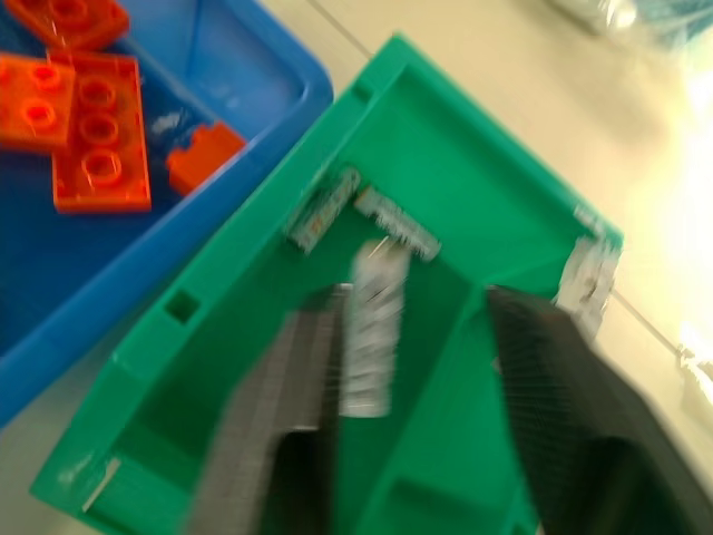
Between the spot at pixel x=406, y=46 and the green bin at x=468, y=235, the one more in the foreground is the spot at pixel x=406, y=46.
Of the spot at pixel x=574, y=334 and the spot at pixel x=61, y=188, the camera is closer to the spot at pixel x=574, y=334.
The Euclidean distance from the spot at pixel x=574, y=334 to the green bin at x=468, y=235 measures 12.8 cm.
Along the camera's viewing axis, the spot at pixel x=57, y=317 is 9.9 cm out.
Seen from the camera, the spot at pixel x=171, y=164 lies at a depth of 16.3 cm.
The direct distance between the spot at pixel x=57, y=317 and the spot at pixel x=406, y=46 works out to 13.1 cm.
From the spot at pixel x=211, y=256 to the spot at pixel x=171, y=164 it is 7.7 cm.
